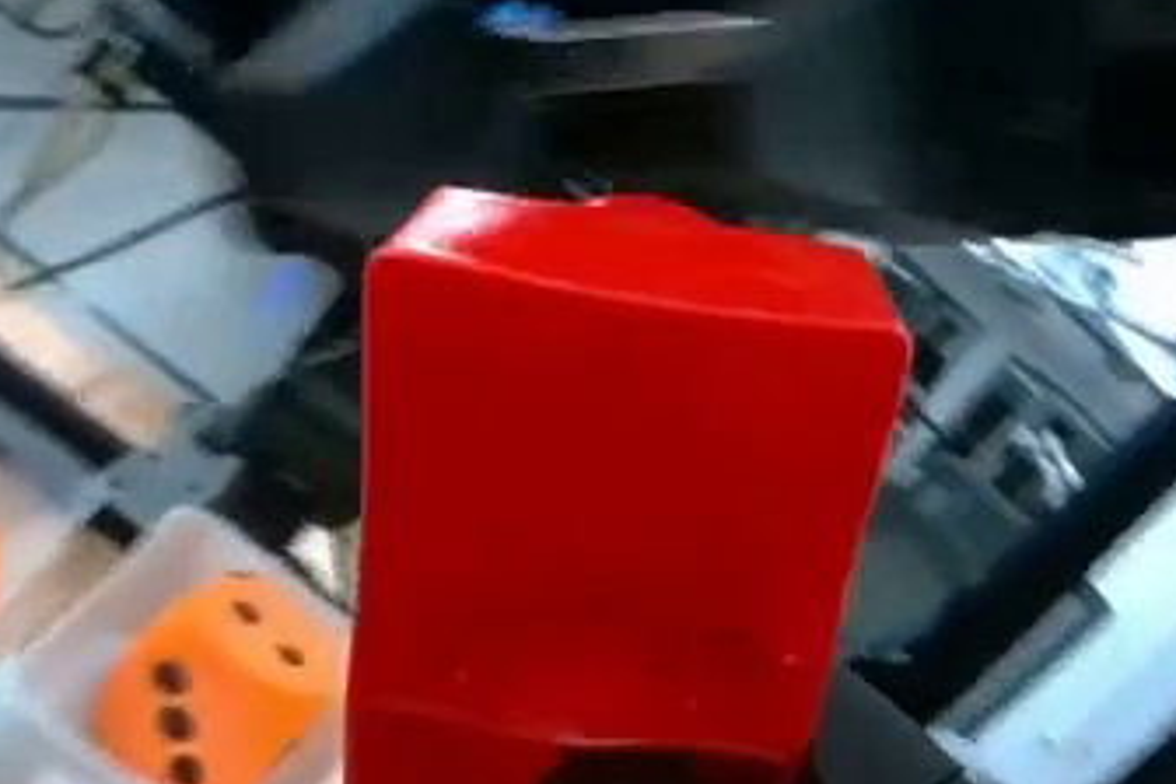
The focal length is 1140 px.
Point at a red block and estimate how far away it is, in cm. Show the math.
Location: (621, 544)
Edge pixels: (360, 542), (835, 663)
Apparent size = √((835 - 360)² + (663 - 542)²) = 490 px
True size ≈ 3.2 cm
Distance from the camera = focal length × true size / apparent size = 1140 × 3.2 / 490 = 7.4 cm
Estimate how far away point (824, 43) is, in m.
0.115
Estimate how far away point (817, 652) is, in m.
0.075
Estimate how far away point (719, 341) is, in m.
0.065
